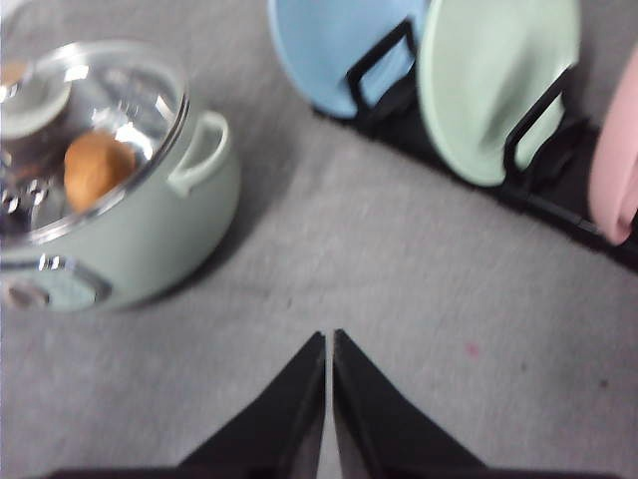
**Which one is more in the foreground, the spot at pixel (481, 350) or the spot at pixel (98, 328)?**
The spot at pixel (481, 350)

**Depth of the spot at pixel (583, 56) from the viewer (inches)? A rough figure will do.**
19 inches

**What's the camera's distance to the spot at pixel (415, 247) (inches)? A rough figure will do.**
16 inches

